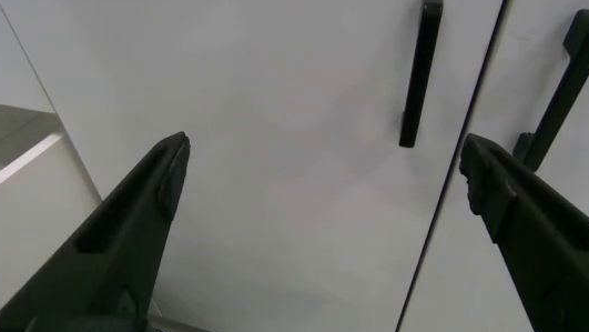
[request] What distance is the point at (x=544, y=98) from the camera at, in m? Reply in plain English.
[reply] The point at (x=544, y=98) sits 0.23 m from the camera.
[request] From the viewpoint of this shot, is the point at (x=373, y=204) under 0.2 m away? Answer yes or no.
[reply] no
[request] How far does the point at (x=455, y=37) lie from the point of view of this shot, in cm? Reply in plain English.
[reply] The camera sees the point at (x=455, y=37) at a depth of 22 cm.
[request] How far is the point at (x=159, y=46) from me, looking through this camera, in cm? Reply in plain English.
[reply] In camera coordinates, the point at (x=159, y=46) has a depth of 28 cm.
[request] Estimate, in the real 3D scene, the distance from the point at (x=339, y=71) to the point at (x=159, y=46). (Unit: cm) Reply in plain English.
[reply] distance from the point at (x=339, y=71) to the point at (x=159, y=46) is roughly 14 cm
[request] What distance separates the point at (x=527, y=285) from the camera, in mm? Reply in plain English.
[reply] The point at (x=527, y=285) sits 89 mm from the camera.
